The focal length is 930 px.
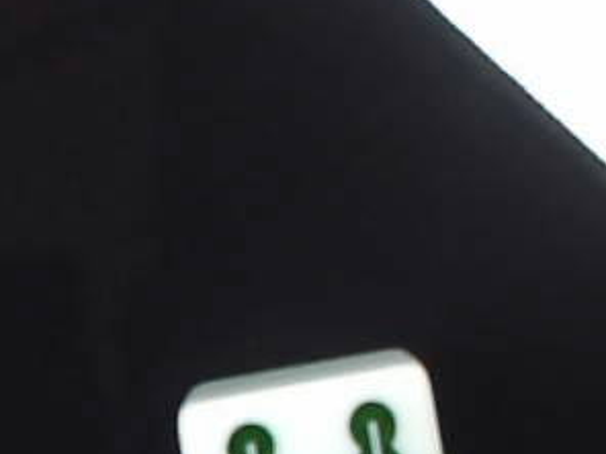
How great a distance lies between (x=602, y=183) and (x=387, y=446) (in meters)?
0.054

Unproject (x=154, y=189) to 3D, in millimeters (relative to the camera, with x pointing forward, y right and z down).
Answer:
(136, -22, -5)

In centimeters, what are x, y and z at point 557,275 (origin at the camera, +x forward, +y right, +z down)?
(13.8, 3.8, 0.7)

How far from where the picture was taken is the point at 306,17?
137 millimetres

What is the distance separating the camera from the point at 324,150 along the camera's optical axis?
5.39 inches

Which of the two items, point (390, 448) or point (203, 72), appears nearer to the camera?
point (390, 448)

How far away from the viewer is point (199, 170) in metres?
0.136

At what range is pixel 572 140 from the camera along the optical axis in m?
0.139

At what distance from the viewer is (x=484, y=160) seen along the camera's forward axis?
5.43 inches

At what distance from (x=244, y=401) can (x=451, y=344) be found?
37 mm

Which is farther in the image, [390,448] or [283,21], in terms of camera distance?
[283,21]

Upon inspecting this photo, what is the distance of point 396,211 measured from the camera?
137mm

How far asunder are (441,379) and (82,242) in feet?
0.184

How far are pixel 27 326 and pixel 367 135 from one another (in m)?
0.057

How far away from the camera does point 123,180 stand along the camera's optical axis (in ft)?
0.445

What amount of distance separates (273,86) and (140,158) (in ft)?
0.072

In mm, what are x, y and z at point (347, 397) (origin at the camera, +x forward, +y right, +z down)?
(115, 6, 21)

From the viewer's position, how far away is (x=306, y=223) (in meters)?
0.137

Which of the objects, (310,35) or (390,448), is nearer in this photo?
(390,448)

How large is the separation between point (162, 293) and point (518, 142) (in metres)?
0.057

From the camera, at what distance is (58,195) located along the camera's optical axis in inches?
5.33
